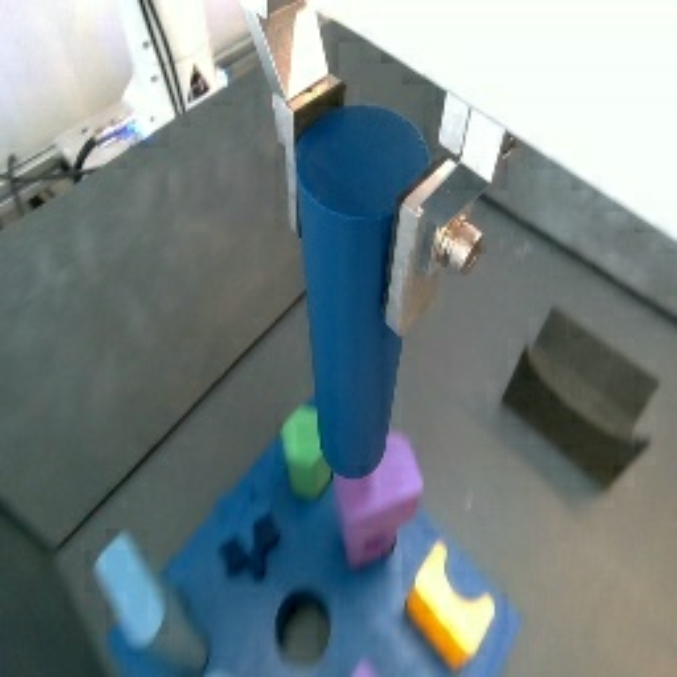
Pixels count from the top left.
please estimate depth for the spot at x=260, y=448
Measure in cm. 44.4 centimeters
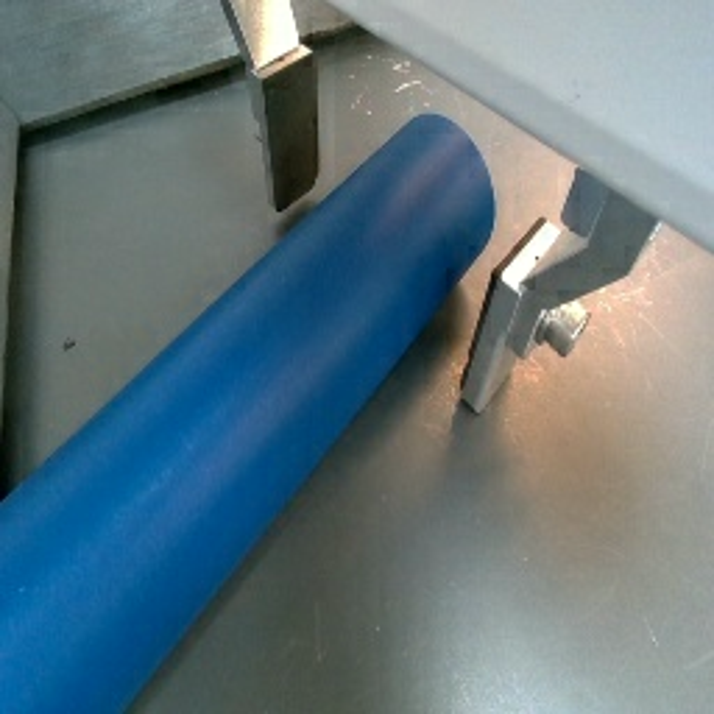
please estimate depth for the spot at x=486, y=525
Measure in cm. 11.4 centimeters
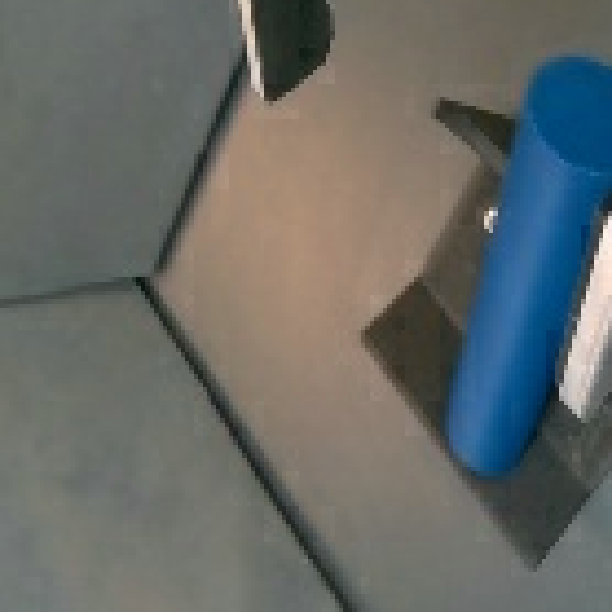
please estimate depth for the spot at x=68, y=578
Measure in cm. 42.8 centimeters
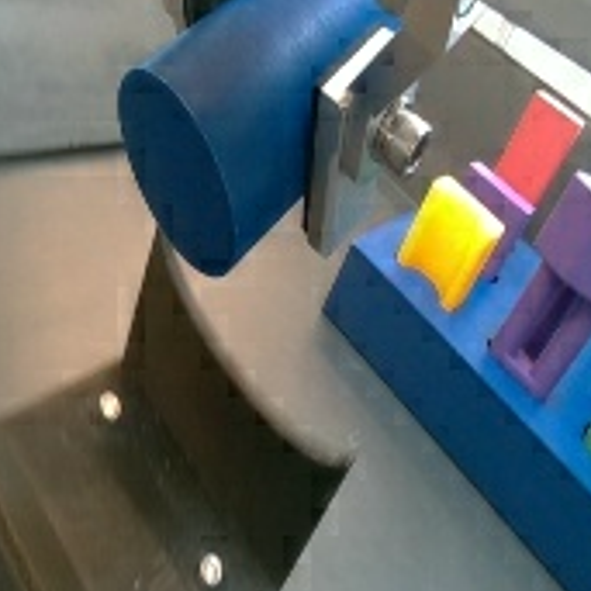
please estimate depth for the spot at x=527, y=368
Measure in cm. 36.9 centimeters
